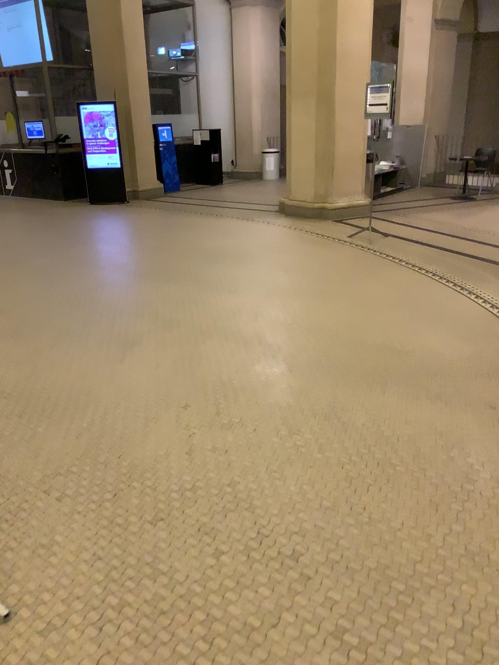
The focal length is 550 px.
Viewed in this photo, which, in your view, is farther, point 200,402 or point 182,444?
point 200,402

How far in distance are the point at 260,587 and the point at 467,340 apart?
99.5 inches

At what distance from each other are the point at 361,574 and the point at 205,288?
3415 millimetres

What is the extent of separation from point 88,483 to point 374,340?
85.9 inches

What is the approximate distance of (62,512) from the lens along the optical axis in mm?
2227

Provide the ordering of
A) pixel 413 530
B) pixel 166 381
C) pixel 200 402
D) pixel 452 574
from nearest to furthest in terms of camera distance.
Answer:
pixel 452 574 < pixel 413 530 < pixel 200 402 < pixel 166 381

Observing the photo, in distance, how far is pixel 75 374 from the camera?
3449 millimetres

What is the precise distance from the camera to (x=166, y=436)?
2.76 metres

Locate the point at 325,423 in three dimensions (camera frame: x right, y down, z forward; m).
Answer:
(0.39, 0.50, 2.83)

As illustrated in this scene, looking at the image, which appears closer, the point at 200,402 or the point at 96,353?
the point at 200,402

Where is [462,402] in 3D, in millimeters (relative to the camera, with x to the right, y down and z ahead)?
(1160, 419, 2986)

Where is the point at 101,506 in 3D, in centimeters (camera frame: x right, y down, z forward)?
(-60, 74, 225)

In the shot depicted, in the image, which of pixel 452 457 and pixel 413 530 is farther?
pixel 452 457

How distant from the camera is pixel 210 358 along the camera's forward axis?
3629mm

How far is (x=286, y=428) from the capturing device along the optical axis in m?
2.80

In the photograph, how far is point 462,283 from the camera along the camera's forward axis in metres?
4.93

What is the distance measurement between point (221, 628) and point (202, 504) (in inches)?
23.8

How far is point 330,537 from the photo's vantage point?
6.74ft

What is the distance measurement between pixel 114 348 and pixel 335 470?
1.96m

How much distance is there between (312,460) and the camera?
2.53 metres

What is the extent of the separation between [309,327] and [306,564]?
90.3 inches

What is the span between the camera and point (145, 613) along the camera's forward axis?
176 centimetres

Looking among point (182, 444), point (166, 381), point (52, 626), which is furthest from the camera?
point (166, 381)
